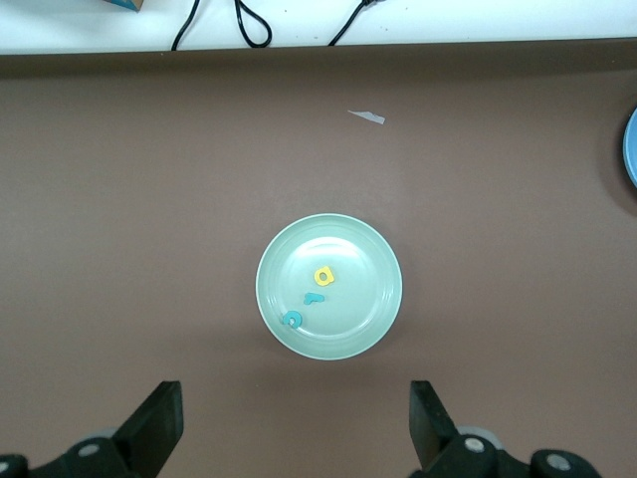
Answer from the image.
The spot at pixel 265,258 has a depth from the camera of 526 mm.
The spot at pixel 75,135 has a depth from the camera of 557 mm.
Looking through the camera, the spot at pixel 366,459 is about 535 mm away.
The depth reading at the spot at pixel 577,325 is 542 mm.
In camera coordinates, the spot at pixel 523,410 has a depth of 537 mm.
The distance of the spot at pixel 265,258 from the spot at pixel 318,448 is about 276 mm.
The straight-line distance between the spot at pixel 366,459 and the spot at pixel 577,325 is 353 mm.
